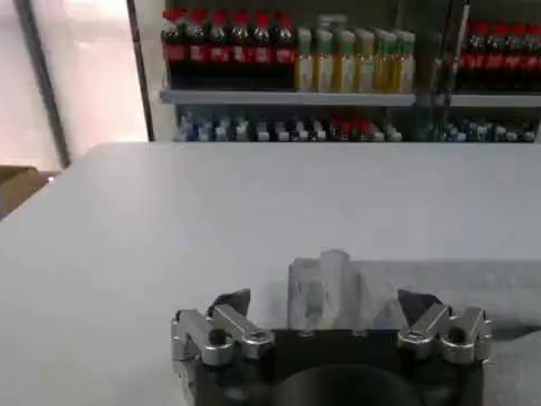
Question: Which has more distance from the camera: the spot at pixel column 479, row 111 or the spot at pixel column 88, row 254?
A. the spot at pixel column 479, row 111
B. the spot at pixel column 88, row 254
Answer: A

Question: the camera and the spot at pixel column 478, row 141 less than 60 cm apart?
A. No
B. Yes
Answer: A

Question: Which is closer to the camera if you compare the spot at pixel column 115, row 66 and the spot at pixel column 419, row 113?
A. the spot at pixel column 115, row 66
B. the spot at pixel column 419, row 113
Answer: B

